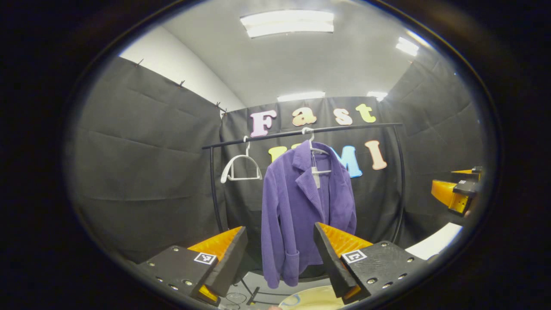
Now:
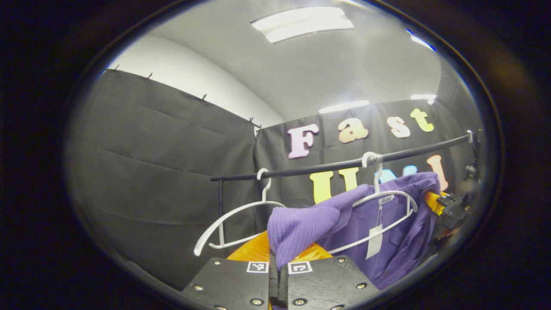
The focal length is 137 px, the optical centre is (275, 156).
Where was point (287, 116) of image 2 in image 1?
[248, 103]
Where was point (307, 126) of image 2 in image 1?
[267, 111]
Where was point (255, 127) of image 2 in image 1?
[221, 111]
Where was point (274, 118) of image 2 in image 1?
[237, 104]
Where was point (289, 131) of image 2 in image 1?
[252, 115]
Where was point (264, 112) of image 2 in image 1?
[229, 99]
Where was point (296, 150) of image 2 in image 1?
[257, 131]
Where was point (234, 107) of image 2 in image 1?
[202, 92]
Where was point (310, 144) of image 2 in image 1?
[268, 125]
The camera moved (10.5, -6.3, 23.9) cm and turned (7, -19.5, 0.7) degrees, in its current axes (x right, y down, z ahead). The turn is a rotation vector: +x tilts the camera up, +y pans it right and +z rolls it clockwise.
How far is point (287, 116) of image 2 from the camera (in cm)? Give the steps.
In image 1: (248, 103)
Lens distortion: too large to triangulate
Estimated depth ~ 327.0 cm
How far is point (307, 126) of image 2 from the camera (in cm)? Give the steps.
In image 1: (267, 111)
Lens distortion: too large to triangulate
Estimated depth ~ 120.3 cm
